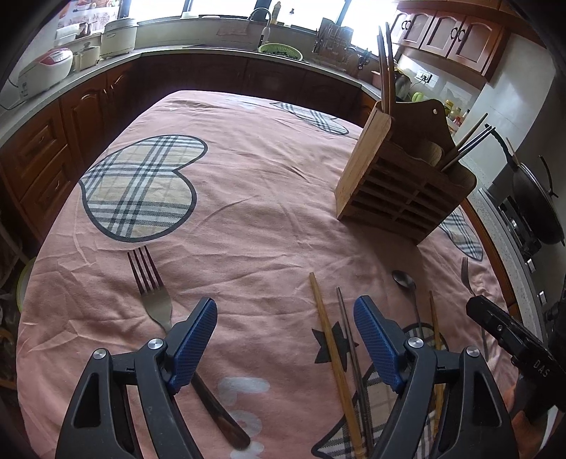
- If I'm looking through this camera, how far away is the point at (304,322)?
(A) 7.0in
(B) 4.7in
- A
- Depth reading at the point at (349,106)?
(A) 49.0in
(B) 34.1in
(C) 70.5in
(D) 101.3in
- A
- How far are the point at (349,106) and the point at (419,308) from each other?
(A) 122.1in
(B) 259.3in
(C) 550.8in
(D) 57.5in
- D
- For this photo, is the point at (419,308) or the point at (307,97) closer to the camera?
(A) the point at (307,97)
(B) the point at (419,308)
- B
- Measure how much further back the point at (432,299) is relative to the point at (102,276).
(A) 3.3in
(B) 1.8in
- A
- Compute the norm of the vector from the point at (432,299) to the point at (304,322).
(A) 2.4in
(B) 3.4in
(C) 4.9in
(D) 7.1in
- D
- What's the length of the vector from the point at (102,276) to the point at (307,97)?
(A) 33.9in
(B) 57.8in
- B
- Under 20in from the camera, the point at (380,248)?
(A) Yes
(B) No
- A
